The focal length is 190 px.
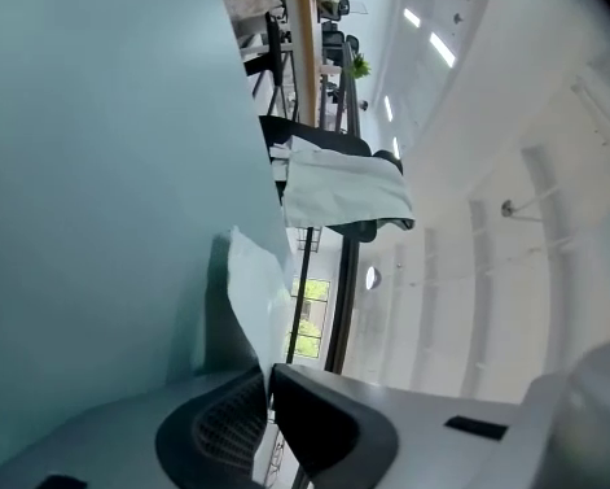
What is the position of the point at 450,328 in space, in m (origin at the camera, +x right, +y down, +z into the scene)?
(2.981, 1.561, 3.343)

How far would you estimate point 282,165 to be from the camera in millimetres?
637

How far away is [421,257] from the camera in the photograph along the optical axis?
15.612ft

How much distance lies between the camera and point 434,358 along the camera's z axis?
3.445 metres

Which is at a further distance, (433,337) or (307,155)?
(433,337)

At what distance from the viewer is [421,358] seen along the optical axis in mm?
3767

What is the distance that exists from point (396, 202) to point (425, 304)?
4.565 m

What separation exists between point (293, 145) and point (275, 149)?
6.8 cm

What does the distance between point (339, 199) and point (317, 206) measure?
79mm

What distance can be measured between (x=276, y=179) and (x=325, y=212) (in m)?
0.186

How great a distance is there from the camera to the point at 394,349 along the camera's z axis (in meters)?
4.795

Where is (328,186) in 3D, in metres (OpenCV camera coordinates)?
(0.077, -0.188, 0.635)

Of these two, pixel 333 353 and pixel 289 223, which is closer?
pixel 289 223

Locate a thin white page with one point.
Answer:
[254, 291]

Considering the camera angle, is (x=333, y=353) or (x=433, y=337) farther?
(x=433, y=337)

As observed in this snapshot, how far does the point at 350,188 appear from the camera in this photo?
0.649 metres

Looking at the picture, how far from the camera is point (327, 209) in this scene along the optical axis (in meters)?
0.606

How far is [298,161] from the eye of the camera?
65.2cm
